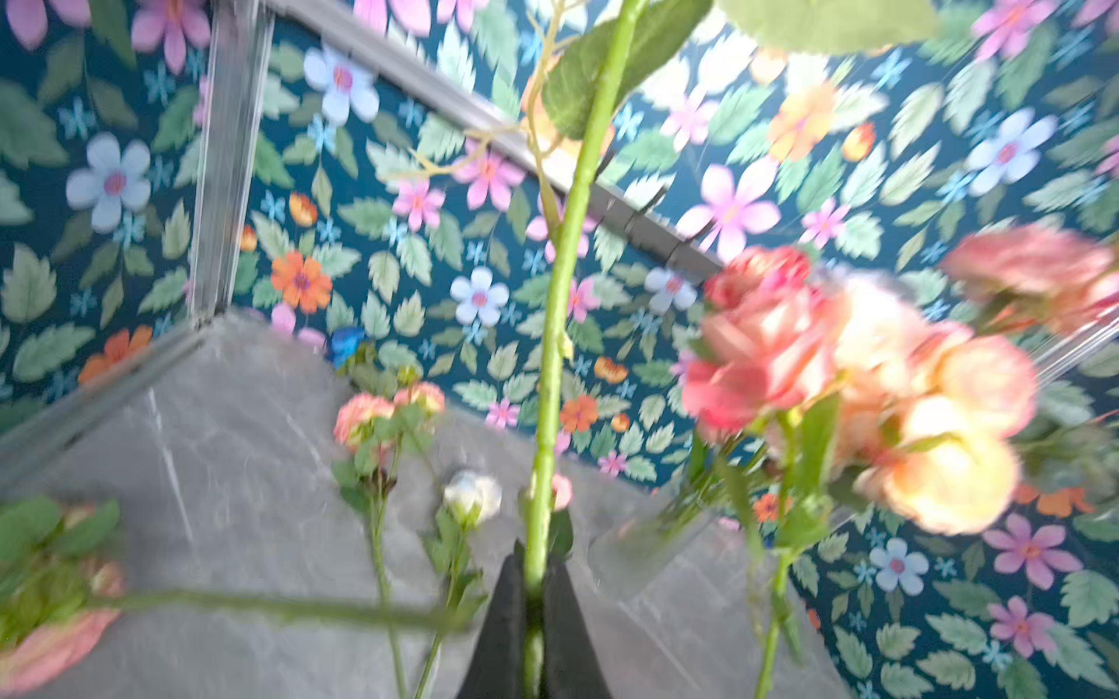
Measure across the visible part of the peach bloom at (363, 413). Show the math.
Actual span: about 7.5 cm
Edge pixels: (336, 440), (381, 397)
Apparent span = sqrt((381 - 336)^2 + (440 - 397)^2) = 62 px
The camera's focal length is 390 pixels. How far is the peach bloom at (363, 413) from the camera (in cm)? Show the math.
Distance = focal length * actual span / apparent span = 390 * 7.5 / 62 = 47.2 cm
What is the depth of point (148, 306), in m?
0.485
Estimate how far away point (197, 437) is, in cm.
41.7
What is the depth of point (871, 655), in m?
0.711
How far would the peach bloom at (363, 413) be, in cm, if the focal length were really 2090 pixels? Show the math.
Distance = focal length * actual span / apparent span = 2090 * 7.5 / 62 = 252.8 cm
